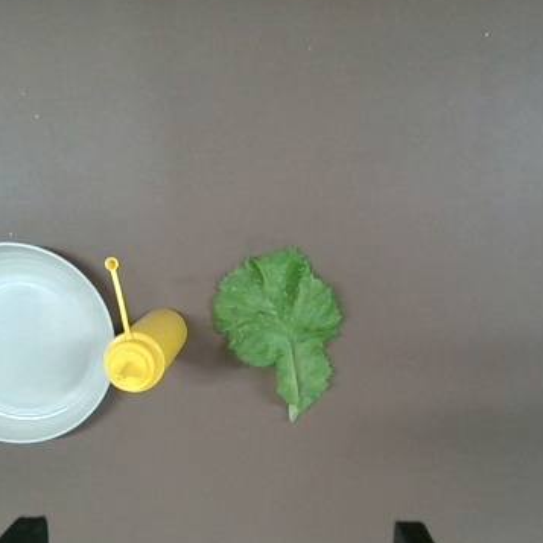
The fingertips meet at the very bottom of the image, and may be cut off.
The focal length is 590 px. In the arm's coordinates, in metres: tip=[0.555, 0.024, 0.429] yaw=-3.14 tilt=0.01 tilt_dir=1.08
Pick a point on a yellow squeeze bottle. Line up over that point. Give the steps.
Yellow squeeze bottle: pixel (137, 356)
Spot straight below the gripper: (252, 329)
Offset right in the picture ≈ -0.083 m
Offset up in the picture ≈ -0.001 m
Picture right, in the arm's axes = (cos(yaw), sin(yaw)) = (cos(-3.14), sin(-3.14)) = (-1.000, -0.002)
Picture up, in the arm's axes = (-sin(yaw), cos(yaw)) = (0.002, -1.000)
Move = offset right × picture right + offset up × picture up = -0.083 × (-1.000, -0.002) + (-0.001) × (0.002, -1.000) = (0.083, 0.001) m
New position = tip + move = (0.555, 0.024) + (0.083, 0.001) = (0.638, 0.025) m
Distance to move = √(0.083² + 0.001²) = 0.083 m
Lined up before moving (within 0.02 m)? 0.083 ≥ 0.02, so no
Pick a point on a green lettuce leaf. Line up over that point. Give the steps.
Green lettuce leaf: pixel (277, 314)
Spot straight below the gripper: (252, 329)
Offset right in the picture ≈ 0.025 m
Offset up in the picture ≈ 0.014 m
Picture right, in the arm's axes = (cos(yaw), sin(yaw)) = (cos(-3.14), sin(-3.14)) = (-1.000, -0.002)
Picture up, in the arm's axes = (-sin(yaw), cos(yaw)) = (0.002, -1.000)
Move = offset right × picture right + offset up × picture up = 0.025 × (-1.000, -0.002) + 0.014 × (0.002, -1.000) = (-0.025, -0.014) m
New position = tip + move = (0.555, 0.024) + (-0.025, -0.014) = (0.530, 0.010) m
Distance to move = √((-0.025)² + (-0.014)²) = 0.029 m
Lined up before moving (within 0.02 m)? 0.029 ≥ 0.02, so no
